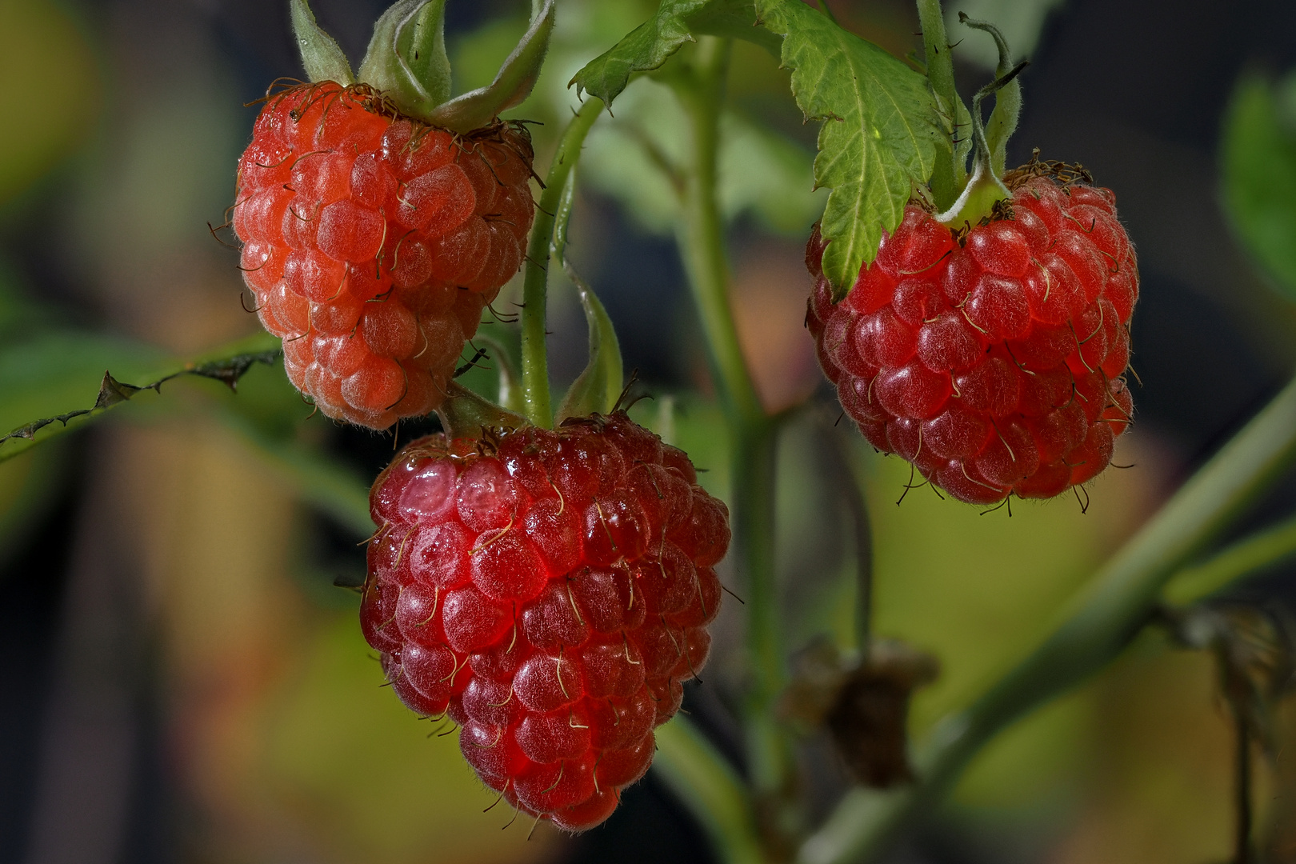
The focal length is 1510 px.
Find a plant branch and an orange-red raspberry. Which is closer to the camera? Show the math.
Plant branch: pixel (738, 418), depth ≈ 10.7 cm
Orange-red raspberry: pixel (547, 600), depth ≈ 7.5 cm
Comparison: 7.5 < 10.7
Answer: orange-red raspberry
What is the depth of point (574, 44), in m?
0.142
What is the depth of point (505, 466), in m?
0.076
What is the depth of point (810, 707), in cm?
10.8
